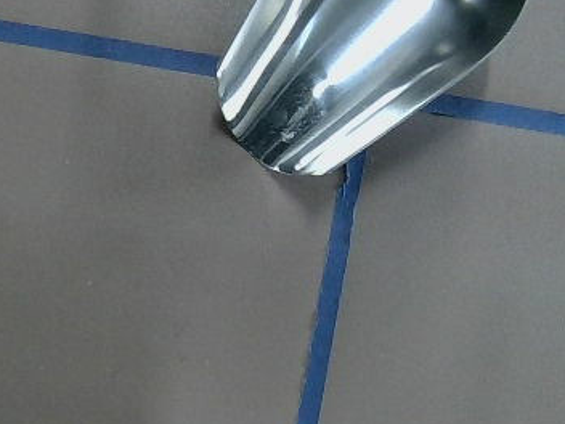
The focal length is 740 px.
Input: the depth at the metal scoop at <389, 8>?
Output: 346 millimeters
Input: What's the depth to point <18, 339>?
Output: 341 millimeters
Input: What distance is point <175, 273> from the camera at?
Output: 350 millimeters
